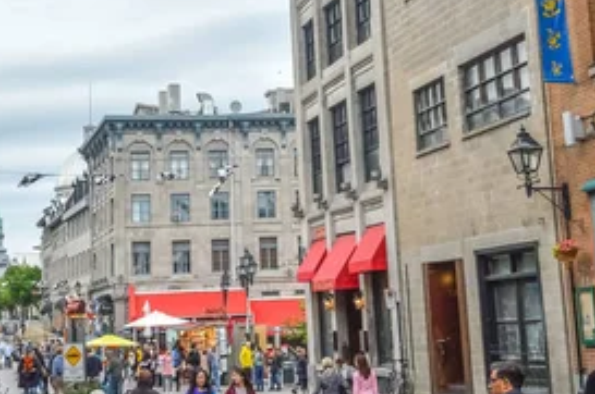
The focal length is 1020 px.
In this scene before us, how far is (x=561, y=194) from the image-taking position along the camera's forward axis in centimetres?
1872

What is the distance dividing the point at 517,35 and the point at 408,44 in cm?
491

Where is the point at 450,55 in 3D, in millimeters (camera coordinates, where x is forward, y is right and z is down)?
(22882, 3442, -3196)

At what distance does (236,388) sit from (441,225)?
8100 mm

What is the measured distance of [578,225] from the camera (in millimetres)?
18342

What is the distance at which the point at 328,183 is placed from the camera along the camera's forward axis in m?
29.9

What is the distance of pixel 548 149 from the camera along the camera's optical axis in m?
19.2

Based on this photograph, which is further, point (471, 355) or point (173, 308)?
point (173, 308)

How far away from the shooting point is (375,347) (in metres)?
27.0

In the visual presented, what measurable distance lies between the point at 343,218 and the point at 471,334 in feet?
25.1

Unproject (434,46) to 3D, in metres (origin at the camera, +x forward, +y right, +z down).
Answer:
(23.57, 3.19, -3.50)

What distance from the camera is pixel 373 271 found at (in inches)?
1062

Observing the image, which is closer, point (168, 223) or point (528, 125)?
point (528, 125)

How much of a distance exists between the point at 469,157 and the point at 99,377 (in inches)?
844

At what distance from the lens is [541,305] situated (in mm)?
19973

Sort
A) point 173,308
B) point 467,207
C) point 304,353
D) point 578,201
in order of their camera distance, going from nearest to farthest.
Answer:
point 578,201 < point 467,207 < point 304,353 < point 173,308

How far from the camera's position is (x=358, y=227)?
27.9 meters

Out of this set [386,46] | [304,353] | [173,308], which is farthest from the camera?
[173,308]

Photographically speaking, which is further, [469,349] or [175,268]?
[175,268]

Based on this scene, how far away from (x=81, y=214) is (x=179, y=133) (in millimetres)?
17886

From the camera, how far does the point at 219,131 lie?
200 feet

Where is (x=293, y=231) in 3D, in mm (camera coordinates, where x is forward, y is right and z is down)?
(59915, -247, 2012)

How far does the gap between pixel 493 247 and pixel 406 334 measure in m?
4.71
